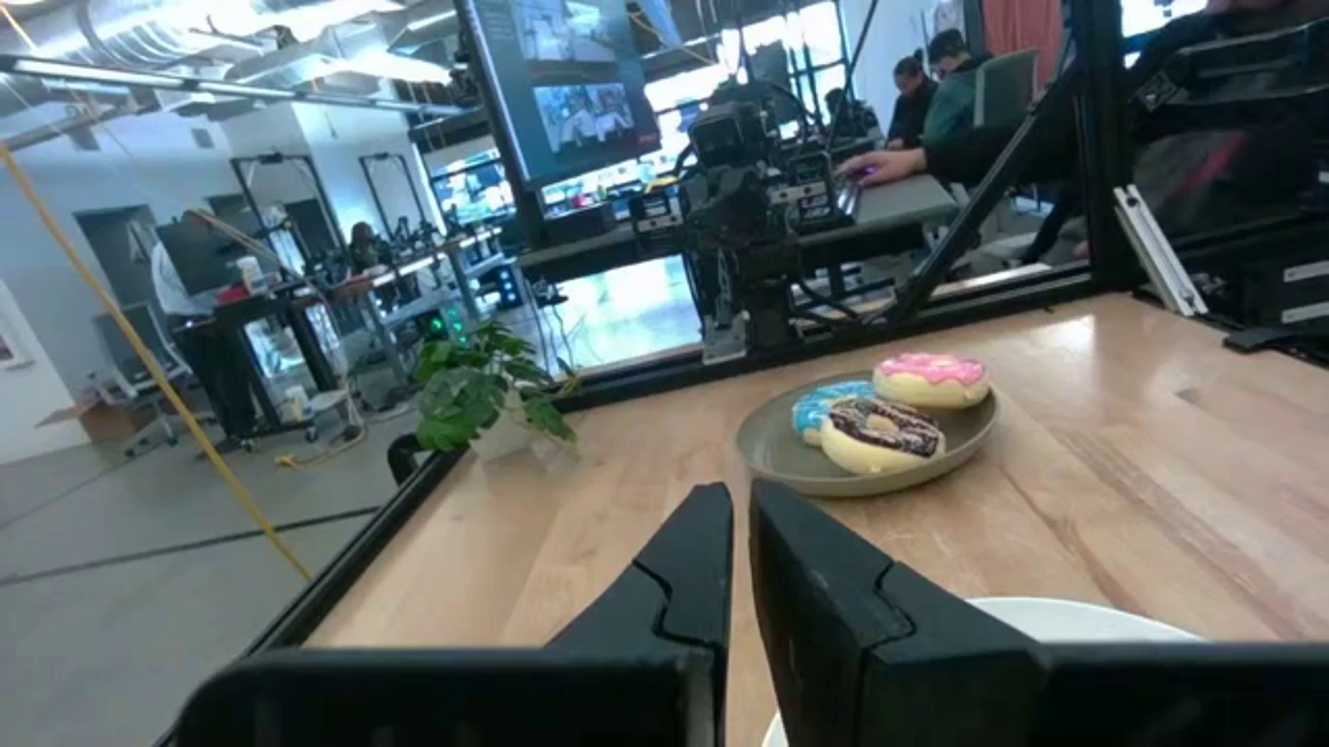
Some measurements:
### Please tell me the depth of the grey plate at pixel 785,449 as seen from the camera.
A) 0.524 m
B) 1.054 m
A) 0.524 m

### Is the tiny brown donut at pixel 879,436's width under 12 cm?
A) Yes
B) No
A) Yes

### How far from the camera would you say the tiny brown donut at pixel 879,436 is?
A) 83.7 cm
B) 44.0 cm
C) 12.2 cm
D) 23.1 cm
B) 44.0 cm

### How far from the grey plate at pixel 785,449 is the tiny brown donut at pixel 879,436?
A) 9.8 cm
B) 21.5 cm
A) 9.8 cm

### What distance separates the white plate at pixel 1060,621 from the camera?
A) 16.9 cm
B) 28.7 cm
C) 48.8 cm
B) 28.7 cm

